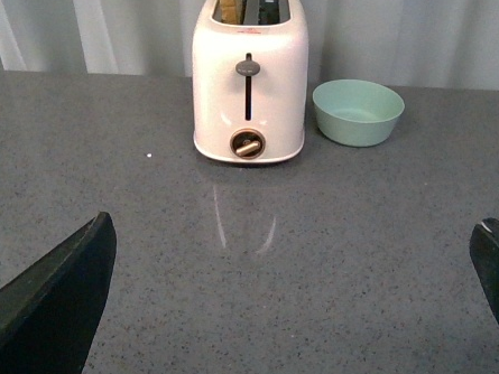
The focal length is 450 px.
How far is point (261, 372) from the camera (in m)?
0.320
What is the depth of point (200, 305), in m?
0.368
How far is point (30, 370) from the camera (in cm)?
7.0
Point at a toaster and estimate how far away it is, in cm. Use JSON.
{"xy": [248, 64], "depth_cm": 43.7}
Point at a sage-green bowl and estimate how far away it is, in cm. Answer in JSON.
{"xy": [360, 111], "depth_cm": 64.9}
